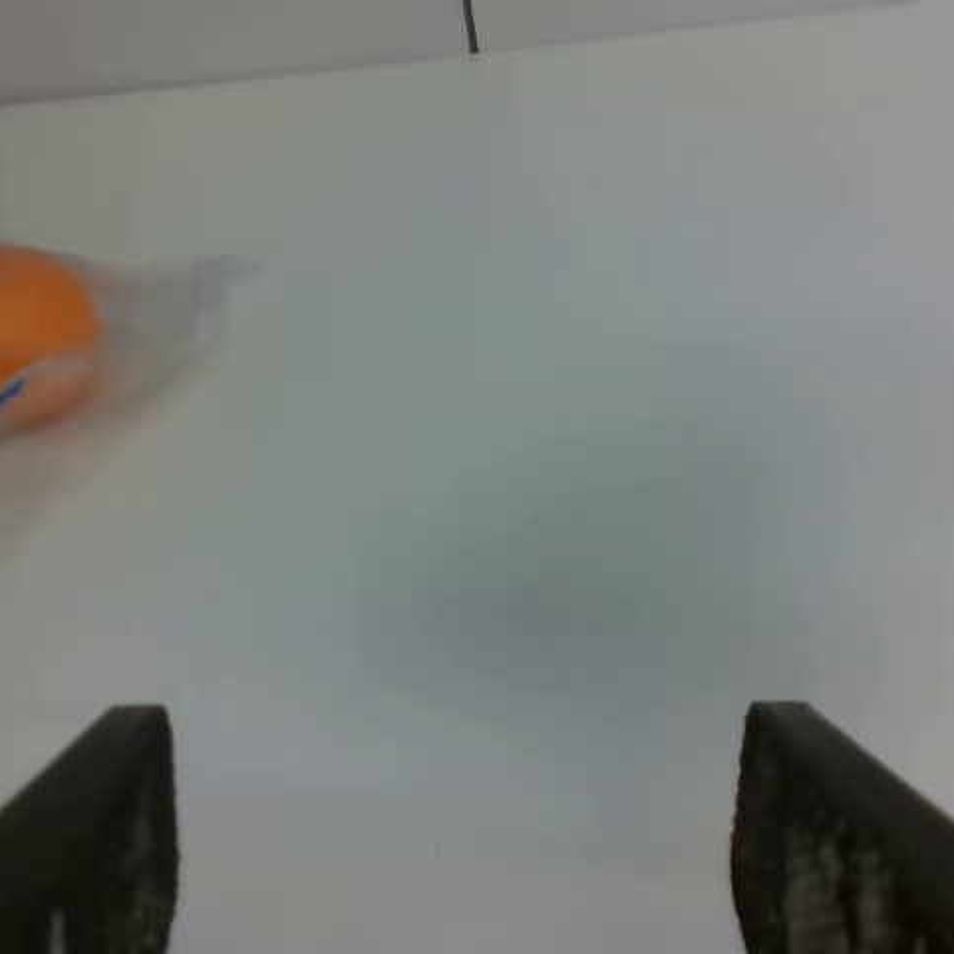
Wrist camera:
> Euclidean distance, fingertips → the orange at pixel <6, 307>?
Around 43.6 cm to the orange at pixel <6, 307>.
